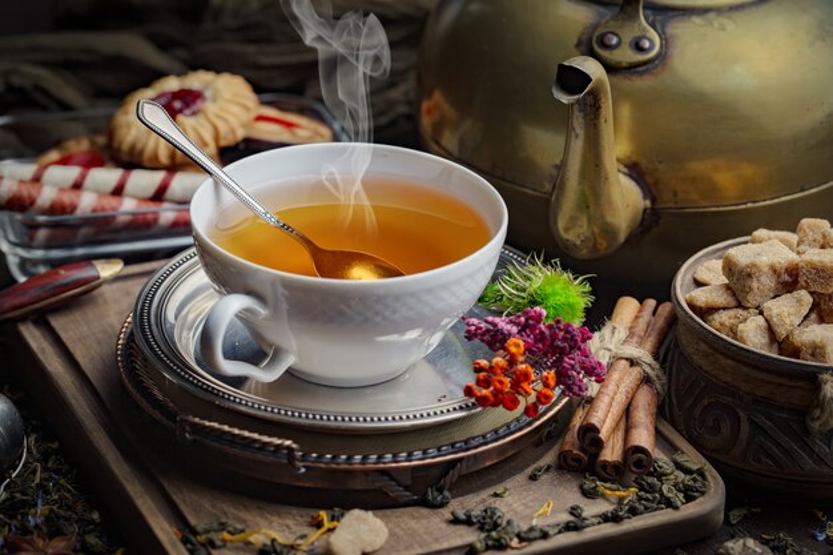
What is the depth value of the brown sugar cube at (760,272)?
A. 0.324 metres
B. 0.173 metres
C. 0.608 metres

C

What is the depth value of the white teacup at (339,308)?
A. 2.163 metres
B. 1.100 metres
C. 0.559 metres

C

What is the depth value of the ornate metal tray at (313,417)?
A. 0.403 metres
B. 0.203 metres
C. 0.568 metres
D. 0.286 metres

C

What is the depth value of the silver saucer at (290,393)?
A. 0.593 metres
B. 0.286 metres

A

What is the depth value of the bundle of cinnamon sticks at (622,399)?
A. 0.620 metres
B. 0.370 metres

A

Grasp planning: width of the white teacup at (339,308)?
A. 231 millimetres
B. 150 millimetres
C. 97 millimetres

C

